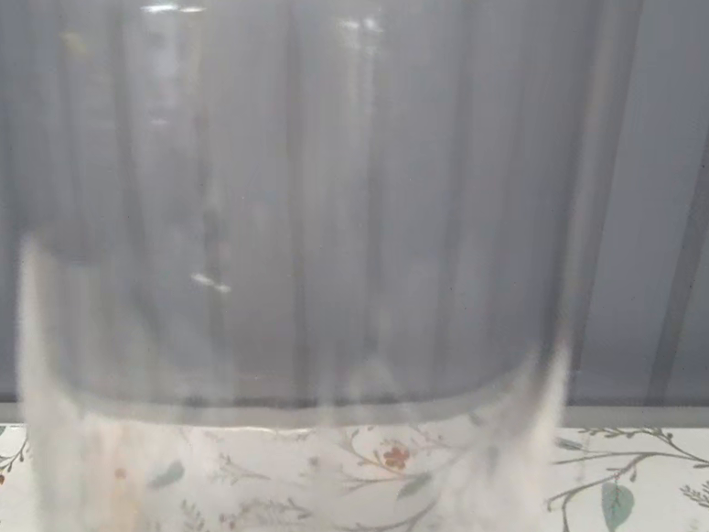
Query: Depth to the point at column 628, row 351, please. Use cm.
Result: around 40.8 cm
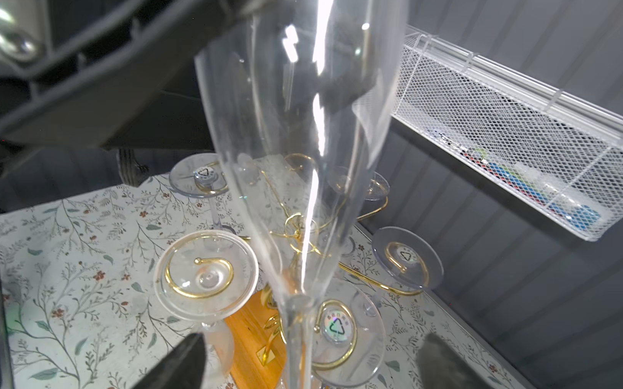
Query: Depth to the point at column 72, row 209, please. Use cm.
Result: around 59.2 cm
